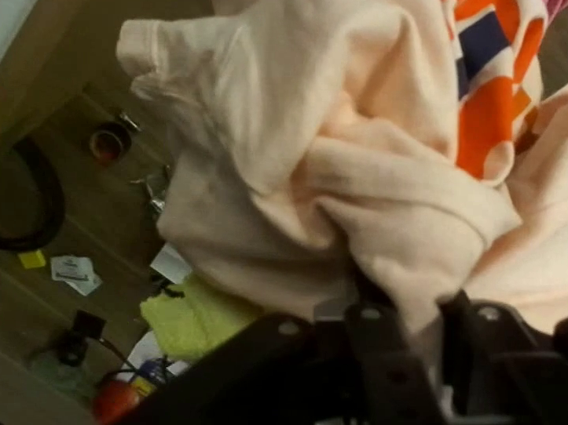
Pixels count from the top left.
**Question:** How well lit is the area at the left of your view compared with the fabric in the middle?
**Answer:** The left side is dim, while the fabric in the middle is much brighter.

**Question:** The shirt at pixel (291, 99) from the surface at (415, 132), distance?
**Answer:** My estimate is 0.034 meters.

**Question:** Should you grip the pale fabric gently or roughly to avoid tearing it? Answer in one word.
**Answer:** Gently

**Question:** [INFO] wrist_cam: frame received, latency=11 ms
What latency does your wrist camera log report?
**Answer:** 11 ms

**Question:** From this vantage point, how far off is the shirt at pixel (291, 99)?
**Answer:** It's about 0.144 meters away.

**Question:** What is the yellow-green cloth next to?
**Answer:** It is next to the lower left edge of the pale peach fabric.

